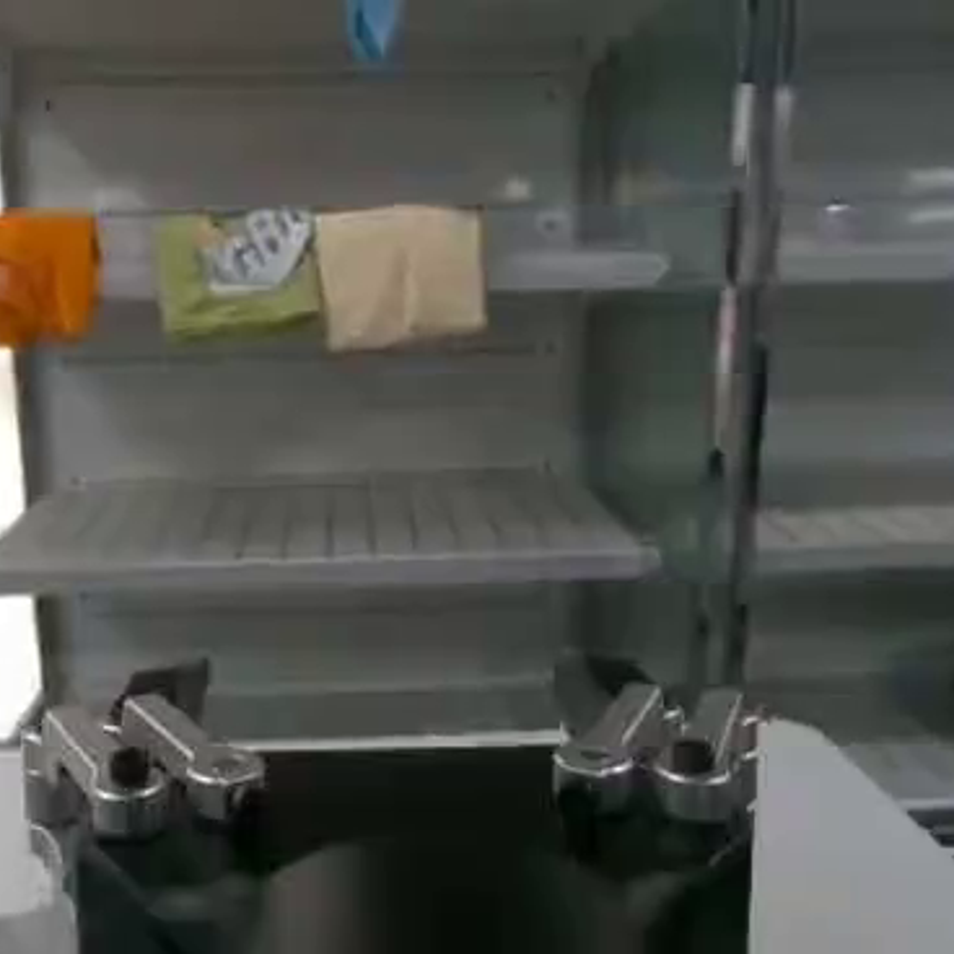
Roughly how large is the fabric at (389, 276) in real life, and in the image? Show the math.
Actual span ≈ 18.6 cm
Edge pixels: (323, 284), (480, 267)
Span in pixels = √((480 - 323)² + (284 - 267)²) = 158 px
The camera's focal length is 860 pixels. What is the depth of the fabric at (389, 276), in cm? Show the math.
Depth = focal length × actual span / span in pixels = 860 × 18.6 / 158 = 101.2 cm
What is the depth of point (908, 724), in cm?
133.9
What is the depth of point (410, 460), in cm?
145.2
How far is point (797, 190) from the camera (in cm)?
138.1
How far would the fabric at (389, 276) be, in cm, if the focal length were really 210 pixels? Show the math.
Depth = focal length × actual span / span in pixels = 210 × 18.6 / 158 = 24.7 cm
